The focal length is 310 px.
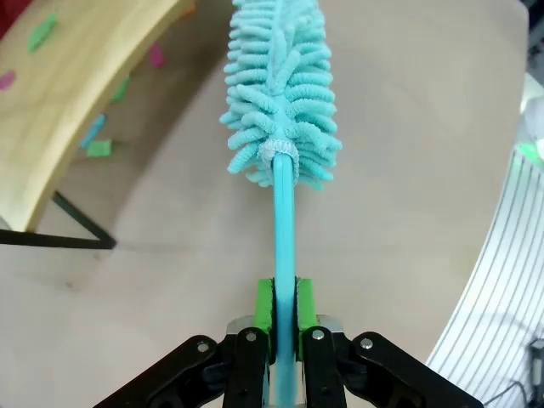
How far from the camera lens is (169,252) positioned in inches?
12.88

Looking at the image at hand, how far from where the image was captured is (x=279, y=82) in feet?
0.49

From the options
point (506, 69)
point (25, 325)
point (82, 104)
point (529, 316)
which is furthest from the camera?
point (529, 316)

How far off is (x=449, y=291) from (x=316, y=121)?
29.2 cm

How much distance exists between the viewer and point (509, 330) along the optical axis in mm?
450

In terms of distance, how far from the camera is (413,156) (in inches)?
13.62

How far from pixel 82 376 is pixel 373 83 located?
53.7 cm

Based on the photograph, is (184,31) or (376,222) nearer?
(376,222)

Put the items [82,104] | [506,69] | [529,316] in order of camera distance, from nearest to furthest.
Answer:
1. [82,104]
2. [506,69]
3. [529,316]

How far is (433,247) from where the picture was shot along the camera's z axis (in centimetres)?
33.2

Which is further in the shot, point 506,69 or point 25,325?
point 506,69

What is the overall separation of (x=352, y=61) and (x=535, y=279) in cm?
55.9

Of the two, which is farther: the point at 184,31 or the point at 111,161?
the point at 184,31

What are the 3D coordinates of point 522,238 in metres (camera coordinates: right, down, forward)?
(0.489, 0.057, 0.473)

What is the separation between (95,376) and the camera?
30.4 centimetres

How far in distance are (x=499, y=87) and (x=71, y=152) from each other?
551mm

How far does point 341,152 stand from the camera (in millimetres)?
345

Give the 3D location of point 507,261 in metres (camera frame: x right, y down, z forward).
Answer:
(0.443, 0.099, 0.468)

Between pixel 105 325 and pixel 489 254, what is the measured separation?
2.029 feet

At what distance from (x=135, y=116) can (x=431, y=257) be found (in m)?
0.40

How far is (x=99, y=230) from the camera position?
0.33m

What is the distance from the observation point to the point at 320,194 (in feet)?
1.11

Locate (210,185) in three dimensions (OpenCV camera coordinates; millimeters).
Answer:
(-74, -27, 338)
